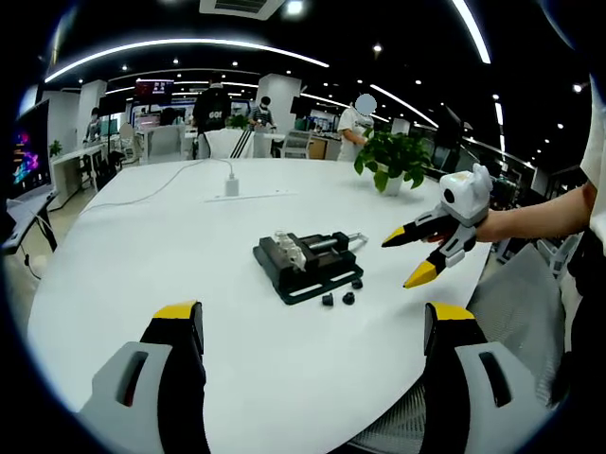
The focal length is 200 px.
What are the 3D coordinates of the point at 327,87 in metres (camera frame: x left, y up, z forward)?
(-0.509, 4.008, 5.038)

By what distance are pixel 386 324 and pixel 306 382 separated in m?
0.14

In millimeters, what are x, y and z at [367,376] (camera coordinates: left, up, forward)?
(-64, -174, 166)

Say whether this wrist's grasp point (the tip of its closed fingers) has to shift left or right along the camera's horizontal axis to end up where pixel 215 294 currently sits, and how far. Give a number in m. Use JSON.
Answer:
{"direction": "left", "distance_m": 0.136}

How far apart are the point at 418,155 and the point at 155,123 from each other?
8.704 feet

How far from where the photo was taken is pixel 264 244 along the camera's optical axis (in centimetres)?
30.1

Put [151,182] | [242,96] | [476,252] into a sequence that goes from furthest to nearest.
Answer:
[242,96] → [151,182] → [476,252]

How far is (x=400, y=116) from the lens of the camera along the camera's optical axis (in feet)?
16.66

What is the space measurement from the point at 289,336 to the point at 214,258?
18.7cm

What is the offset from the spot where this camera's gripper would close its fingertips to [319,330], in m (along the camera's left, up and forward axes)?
(-0.008, -0.079, 0.108)

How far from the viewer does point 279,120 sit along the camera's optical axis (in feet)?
16.57

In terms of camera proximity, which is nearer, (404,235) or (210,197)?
(404,235)

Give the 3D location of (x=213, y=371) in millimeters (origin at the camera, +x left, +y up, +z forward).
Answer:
(101, -157, 146)

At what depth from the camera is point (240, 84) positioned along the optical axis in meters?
4.81

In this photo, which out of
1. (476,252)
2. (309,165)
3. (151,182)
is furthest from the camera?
(309,165)

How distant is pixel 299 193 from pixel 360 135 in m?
1.23

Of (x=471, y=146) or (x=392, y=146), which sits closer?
(x=392, y=146)

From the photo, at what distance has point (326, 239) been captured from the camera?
377mm

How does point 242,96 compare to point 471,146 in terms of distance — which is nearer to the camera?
point 471,146

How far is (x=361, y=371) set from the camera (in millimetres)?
174

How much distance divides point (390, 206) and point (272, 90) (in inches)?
217.10

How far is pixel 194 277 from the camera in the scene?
0.856 feet

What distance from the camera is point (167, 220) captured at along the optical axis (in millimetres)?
384

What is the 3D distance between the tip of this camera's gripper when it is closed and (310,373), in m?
0.12

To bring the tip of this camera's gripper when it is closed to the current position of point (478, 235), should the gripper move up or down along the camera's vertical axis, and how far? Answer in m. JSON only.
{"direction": "up", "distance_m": 0.038}

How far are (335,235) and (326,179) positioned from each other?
1.956 ft

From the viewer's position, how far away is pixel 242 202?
21.18 inches
